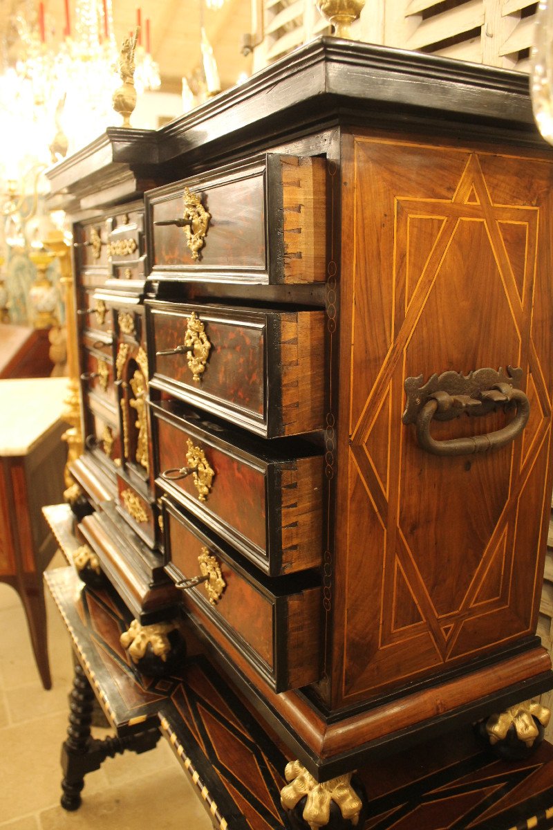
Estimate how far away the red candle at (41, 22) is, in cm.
268.4
